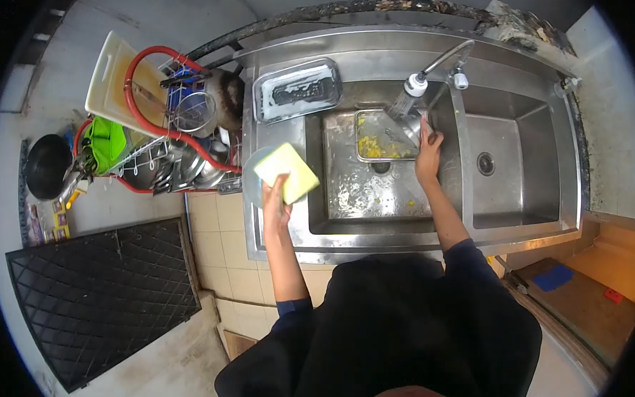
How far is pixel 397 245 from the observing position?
63.1 centimetres

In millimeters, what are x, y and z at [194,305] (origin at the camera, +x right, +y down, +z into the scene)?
(-1021, 869, 1438)

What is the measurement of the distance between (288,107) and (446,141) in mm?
613

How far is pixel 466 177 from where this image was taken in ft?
1.884

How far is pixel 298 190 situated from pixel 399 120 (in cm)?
35.0

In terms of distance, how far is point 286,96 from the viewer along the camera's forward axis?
69.6 centimetres

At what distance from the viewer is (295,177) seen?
0.431m

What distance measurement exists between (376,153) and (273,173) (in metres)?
0.607

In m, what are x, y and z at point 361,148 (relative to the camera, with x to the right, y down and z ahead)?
(0.189, -0.215, 0.912)

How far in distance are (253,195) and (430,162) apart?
0.513 m

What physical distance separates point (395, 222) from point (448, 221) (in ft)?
1.695

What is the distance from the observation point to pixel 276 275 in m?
0.437

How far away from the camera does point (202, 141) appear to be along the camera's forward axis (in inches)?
30.79

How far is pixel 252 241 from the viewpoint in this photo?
2.382 feet

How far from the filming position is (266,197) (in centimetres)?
43.2

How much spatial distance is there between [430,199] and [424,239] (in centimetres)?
20.4

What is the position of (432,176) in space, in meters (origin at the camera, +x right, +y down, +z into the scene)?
(0.286, -0.055, 0.492)

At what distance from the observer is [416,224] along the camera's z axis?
89.8cm
